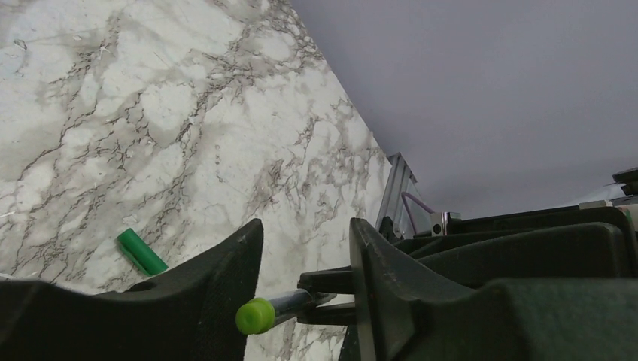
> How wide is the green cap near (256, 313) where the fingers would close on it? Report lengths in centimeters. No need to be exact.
To fit around the green cap near (256, 313), the fingers should spread 1 cm.
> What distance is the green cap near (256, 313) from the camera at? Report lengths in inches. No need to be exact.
The camera sees the green cap near (256, 313) at a depth of 4 in.
